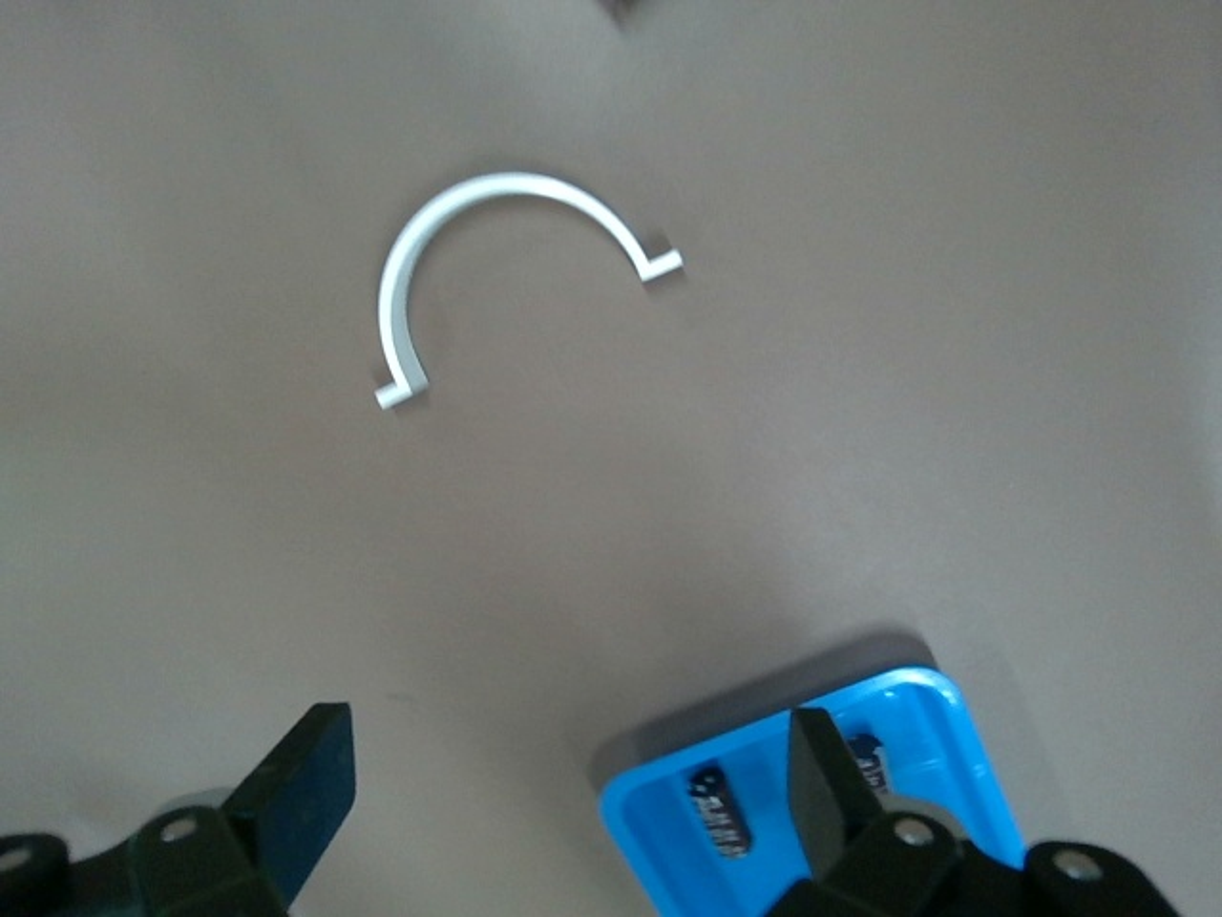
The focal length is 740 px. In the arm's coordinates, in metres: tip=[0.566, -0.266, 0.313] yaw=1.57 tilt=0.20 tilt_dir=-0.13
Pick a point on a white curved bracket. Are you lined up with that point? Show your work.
White curved bracket: at (482, 190)
Going straight down, the gripper lands at: (612, 422)
Gap right in the picture ~ -0.069 m
Gap up in the picture ~ 0.138 m
Picture right, in the arm's axes = (cos(yaw), sin(yaw)) = (cos(1.57), sin(1.57)) = (0.001, 1.000)
Picture up, in the arm's axes = (-sin(yaw), cos(yaw)) = (-1.000, 0.001)
Move = gap right * picture right + gap up * picture up = -0.069 * (0.001, 1.000) + 0.138 * (-1.000, 0.001) = (-0.138, -0.069) m
Target = tip + move = (0.566, -0.266) + (-0.138, -0.069) = (0.428, -0.335) m
Length of the move = sqrt((-0.138)**2 + (-0.069)**2) = 0.154 m
Lined up (within 0.02 m)? 0.154 >= 0.02, so no
